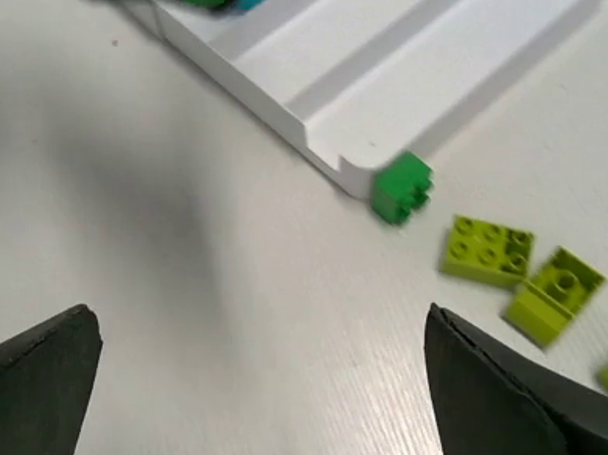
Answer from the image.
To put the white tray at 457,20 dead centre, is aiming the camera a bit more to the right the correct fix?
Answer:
yes
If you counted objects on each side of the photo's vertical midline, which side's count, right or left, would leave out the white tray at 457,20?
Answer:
left
